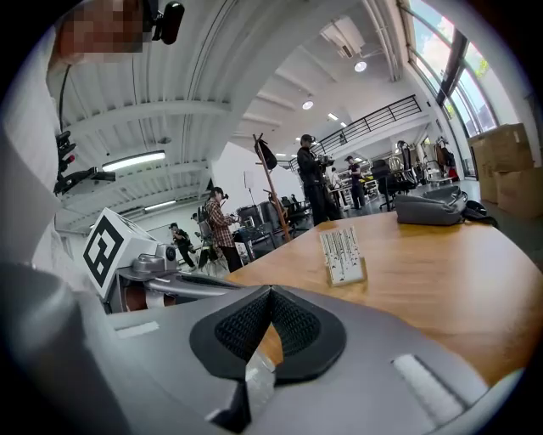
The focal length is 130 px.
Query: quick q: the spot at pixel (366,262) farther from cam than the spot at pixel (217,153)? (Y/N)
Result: N
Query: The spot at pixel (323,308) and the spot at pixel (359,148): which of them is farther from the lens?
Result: Of the spot at pixel (323,308) and the spot at pixel (359,148), the more distant from the viewpoint is the spot at pixel (359,148).
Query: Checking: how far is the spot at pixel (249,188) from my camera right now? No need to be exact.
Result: The camera is separated from the spot at pixel (249,188) by 3.1 metres.
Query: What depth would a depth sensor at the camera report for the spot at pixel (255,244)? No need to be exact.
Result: The spot at pixel (255,244) lies at roughly 2.9 metres from the camera.
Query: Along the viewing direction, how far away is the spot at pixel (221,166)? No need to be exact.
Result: From where the picture was taken, the spot at pixel (221,166) is about 3.0 metres away.
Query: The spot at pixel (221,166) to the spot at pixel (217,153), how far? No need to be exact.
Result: The actual distance between the spot at pixel (221,166) and the spot at pixel (217,153) is close to 0.4 metres.
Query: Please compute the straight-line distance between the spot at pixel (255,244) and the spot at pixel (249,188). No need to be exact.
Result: Measured point to point, the spot at pixel (255,244) and the spot at pixel (249,188) are 1.4 metres apart.
